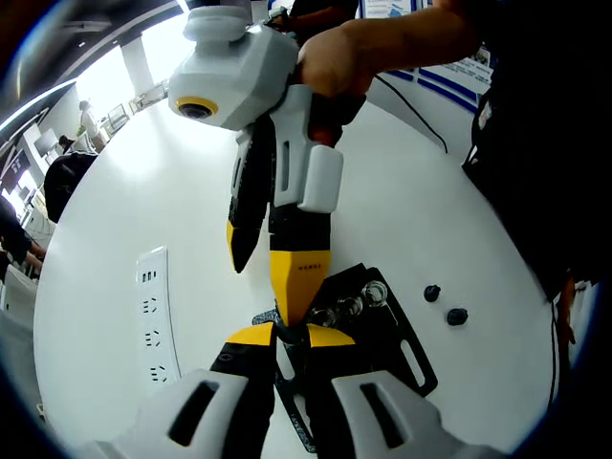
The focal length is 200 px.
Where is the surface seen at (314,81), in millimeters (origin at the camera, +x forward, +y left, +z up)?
(91, -8, 88)

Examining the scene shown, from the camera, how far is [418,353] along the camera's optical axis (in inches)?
5.67

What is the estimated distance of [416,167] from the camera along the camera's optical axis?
1.010 feet

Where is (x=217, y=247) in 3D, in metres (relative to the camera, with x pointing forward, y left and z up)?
(0.231, 0.100, -0.015)

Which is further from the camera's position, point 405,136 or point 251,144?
point 405,136

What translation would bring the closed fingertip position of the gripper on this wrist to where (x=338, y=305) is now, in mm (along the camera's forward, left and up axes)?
(29, -26, 5)

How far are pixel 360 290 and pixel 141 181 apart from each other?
0.490 meters

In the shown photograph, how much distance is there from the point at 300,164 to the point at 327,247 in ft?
0.150

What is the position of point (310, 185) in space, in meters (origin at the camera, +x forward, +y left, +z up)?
(0.094, -0.005, 0.024)

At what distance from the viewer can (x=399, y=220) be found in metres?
0.241

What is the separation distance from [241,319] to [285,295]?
0.099 m

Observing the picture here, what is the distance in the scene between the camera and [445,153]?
1.132 ft

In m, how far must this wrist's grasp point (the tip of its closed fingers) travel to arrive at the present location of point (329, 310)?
0.031

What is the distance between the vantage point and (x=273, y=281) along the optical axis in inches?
4.48

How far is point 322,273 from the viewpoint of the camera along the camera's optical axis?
0.112m

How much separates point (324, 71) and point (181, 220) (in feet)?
0.877

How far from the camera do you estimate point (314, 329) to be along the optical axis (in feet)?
0.345

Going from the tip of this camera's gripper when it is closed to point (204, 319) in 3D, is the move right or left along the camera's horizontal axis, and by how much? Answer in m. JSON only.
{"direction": "left", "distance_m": 0.102}

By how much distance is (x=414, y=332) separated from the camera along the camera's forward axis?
155mm

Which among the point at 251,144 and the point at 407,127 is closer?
the point at 251,144

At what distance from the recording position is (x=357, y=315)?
14.2cm

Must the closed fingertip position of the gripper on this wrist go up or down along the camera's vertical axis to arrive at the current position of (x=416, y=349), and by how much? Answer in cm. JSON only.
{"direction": "down", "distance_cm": 5.2}

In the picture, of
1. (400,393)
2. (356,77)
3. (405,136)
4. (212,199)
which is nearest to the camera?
(400,393)

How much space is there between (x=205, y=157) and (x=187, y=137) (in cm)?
17.8

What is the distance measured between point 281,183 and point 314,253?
4.1 centimetres

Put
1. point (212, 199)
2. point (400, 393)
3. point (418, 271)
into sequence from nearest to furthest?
point (400, 393)
point (418, 271)
point (212, 199)

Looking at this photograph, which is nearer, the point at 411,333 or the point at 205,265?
the point at 411,333
